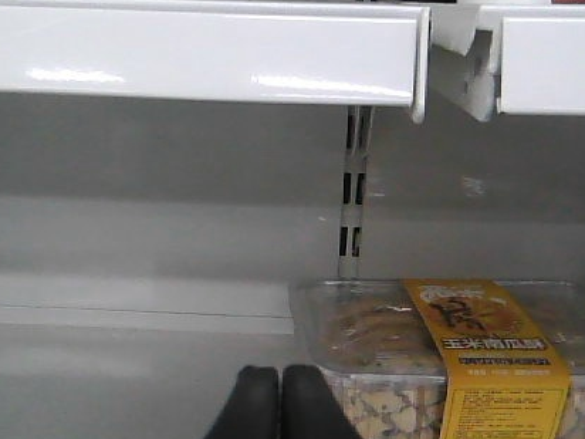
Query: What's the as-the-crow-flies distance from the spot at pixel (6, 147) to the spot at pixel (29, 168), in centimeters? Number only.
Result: 2.6
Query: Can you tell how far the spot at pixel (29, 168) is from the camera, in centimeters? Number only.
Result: 62.1
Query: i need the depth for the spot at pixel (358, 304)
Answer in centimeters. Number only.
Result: 51.5
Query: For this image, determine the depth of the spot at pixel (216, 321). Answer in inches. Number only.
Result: 25.7
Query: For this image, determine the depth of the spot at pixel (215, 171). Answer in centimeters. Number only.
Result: 61.3
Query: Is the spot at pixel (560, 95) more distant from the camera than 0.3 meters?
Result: Nope
